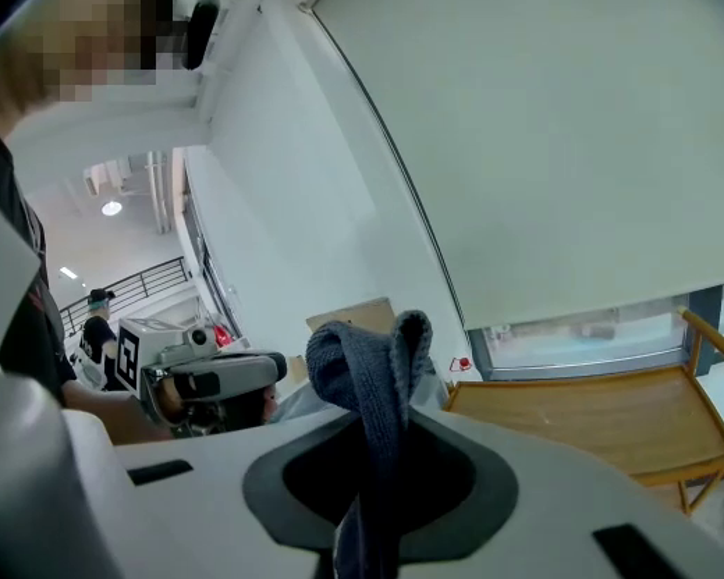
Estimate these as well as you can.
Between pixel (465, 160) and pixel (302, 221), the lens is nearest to pixel (465, 160).
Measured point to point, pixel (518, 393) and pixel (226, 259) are 238 centimetres apart.
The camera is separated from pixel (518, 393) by 43 centimetres.
